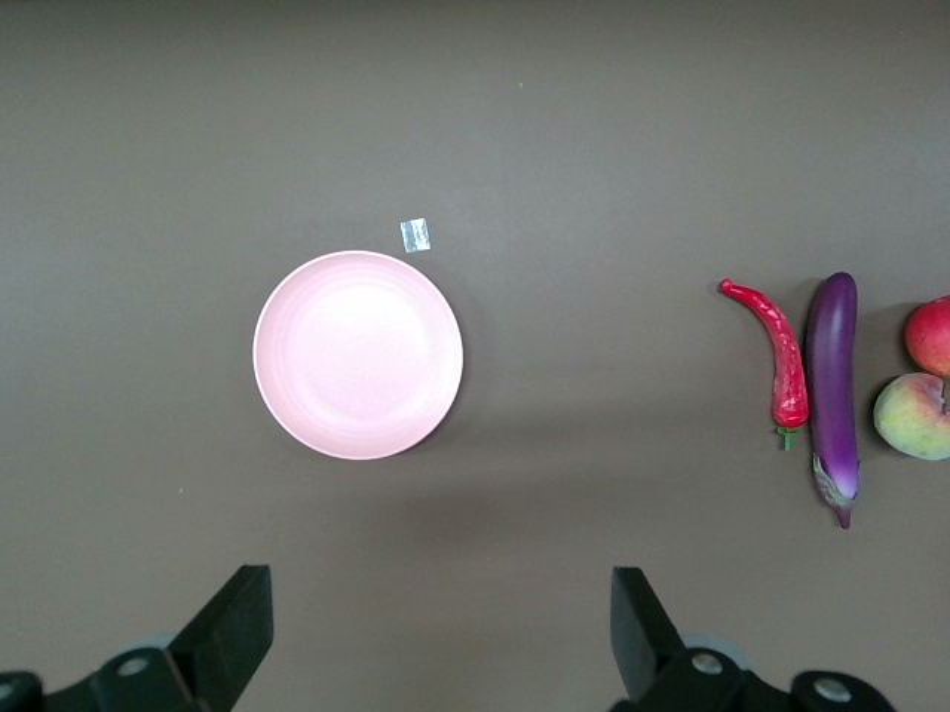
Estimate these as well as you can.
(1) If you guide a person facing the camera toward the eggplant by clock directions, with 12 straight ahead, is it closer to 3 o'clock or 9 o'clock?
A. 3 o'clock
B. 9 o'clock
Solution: B. 9 o'clock
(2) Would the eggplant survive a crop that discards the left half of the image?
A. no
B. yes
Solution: B. yes
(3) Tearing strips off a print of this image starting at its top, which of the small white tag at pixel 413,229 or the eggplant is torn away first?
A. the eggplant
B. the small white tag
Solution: B. the small white tag
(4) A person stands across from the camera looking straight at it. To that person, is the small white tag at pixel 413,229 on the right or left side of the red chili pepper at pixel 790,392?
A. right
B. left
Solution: A. right
